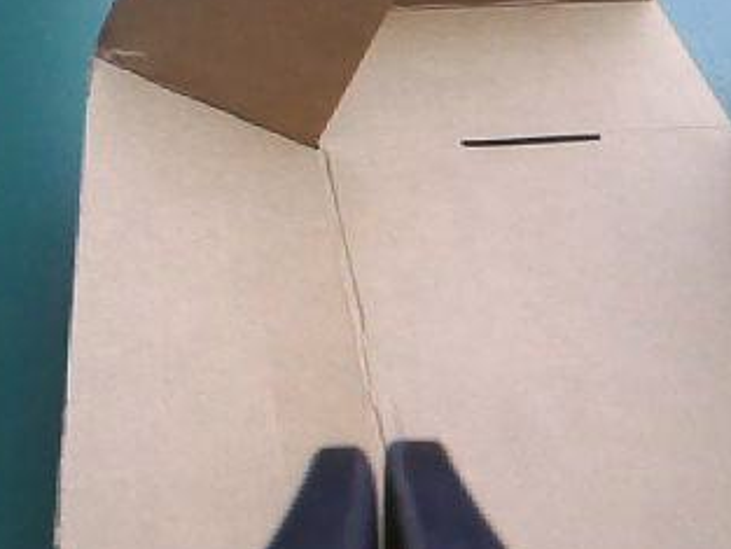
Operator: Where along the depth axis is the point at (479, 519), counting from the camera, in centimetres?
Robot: about 9.7 centimetres
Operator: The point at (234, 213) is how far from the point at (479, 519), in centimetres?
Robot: about 32.1 centimetres
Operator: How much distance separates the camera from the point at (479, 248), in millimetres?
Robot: about 435 millimetres
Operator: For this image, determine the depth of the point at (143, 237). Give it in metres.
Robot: about 0.376 metres
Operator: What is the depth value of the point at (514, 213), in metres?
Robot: about 0.453 metres
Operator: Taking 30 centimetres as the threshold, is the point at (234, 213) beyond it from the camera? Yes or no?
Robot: yes
